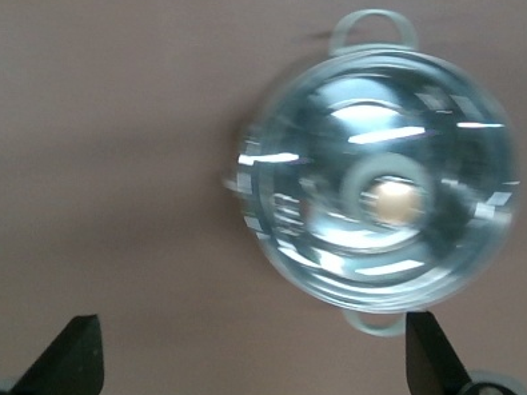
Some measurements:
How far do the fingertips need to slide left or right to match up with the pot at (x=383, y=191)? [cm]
About 8.9 centimetres right.

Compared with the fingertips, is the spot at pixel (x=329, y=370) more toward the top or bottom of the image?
The spot at pixel (x=329, y=370) is nearer the bottom of the image than the fingertips.

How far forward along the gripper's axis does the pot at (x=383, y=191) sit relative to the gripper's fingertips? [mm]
Something like 251 millimetres.

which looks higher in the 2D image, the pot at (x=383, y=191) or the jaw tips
In the 2D image, the pot at (x=383, y=191) appears higher than the jaw tips.

